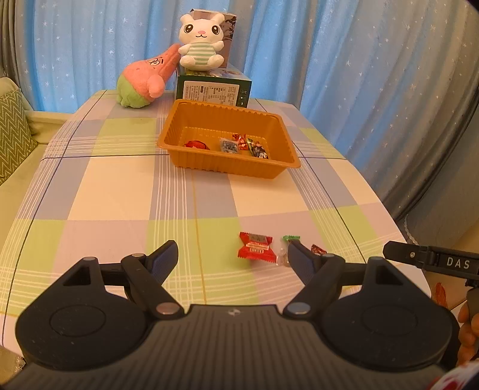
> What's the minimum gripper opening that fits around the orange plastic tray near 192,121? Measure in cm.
Around 27.0cm, I'd say.
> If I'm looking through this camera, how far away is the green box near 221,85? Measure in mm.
About 557mm from the camera.
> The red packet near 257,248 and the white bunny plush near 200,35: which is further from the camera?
The white bunny plush is further away.
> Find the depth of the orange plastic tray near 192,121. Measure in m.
The camera is 0.539m from the orange plastic tray near 192,121.
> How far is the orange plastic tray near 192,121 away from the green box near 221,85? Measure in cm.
It's about 13.0cm.
